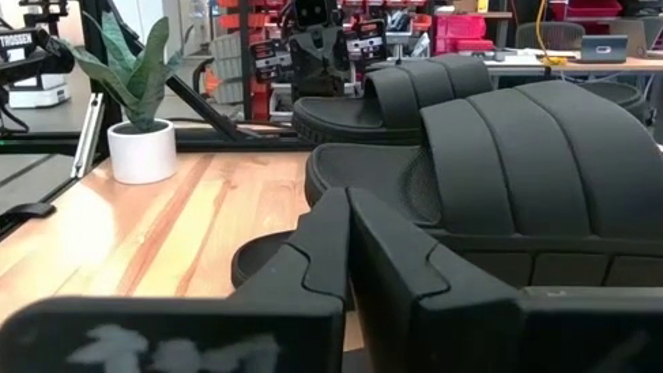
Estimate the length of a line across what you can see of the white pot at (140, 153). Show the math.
Actual size ≈ 8.8 cm
Edge pixels: (111, 153), (175, 150)
Size in pixels = √((175 − 111)² + (153 − 150)²) = 64 px
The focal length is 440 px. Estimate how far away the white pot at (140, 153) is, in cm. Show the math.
Distance = focal length × actual size / size in pixels = 440 × 8.8 / 64 = 60.5 cm
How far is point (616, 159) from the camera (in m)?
0.149
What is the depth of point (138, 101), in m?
0.616
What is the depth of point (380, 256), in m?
0.073
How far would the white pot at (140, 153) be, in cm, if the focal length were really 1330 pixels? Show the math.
Distance = focal length × actual size / size in pixels = 1330 × 8.8 / 64 = 182.9 cm
